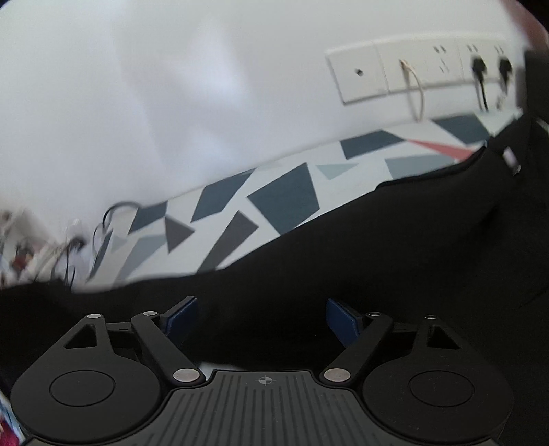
Prompt: Check the photo: how much farther is pixel column 298, row 150 than pixel column 317, row 84? Give it in cm. Just the number.
Response: 7.8

Prompt: Is the distance from the camera to pixel column 328, row 174 greater than the distance to pixel column 108, row 238? (yes/no)
Response: no

Prompt: Length of the straight line joining pixel column 317, row 84 and pixel column 219, row 40? Give it in cm. Just the number.
Response: 17.3

Prompt: Give the depth of pixel column 343, row 38 relative to the camera. Give it in cm. Just the number.
Response: 28.9

Prompt: the depth at pixel column 219, row 40? Give it in cm. Just the number.
Response: 30.8

Prompt: How far off is pixel column 45, row 238 from whoever took this picture? Give it in cm. Just the number.
Response: 61.8

